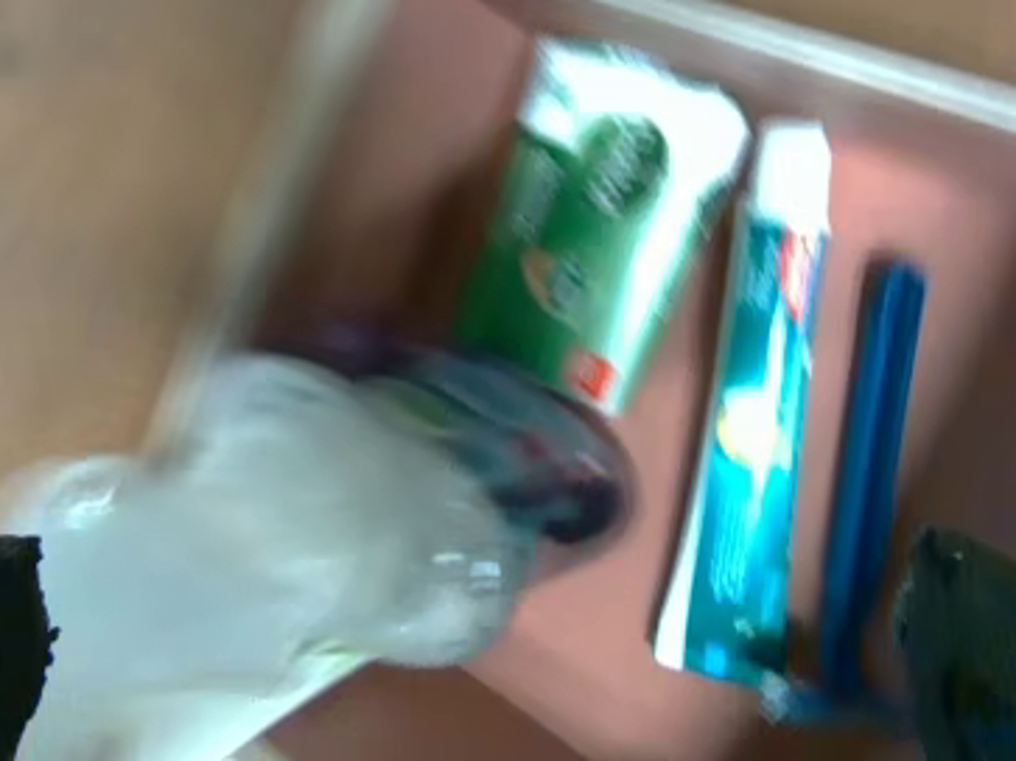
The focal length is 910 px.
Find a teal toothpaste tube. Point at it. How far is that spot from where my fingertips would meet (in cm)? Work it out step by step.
Where the fingertips would meet: at (442, 581), depth ≈ 9.5 cm
Teal toothpaste tube: at (720, 622), depth ≈ 23.3 cm
Forward = object depth - fingertip depth = 23.3 - 9.5 = 13.8 cm
Right of the fingertips ≈ 7.0 cm
Down from the fingertips ≈ 6.0 cm
Distance = √(forward² + right² + down²) = √(13.8² + 7.0² + 6.0²) = 16.6 cm
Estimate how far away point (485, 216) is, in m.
0.284
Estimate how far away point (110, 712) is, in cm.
14.0
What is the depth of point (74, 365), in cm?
36.2
